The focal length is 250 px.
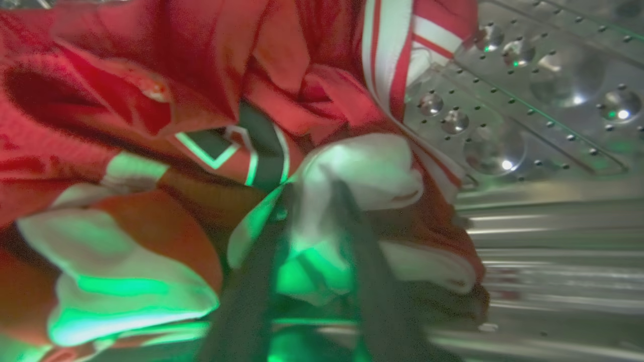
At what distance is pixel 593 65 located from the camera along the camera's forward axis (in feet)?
0.63

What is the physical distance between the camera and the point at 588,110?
191 millimetres

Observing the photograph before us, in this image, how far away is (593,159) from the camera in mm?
189

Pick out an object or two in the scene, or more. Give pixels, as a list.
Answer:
- drum [528, 100]
- clothes [151, 76]
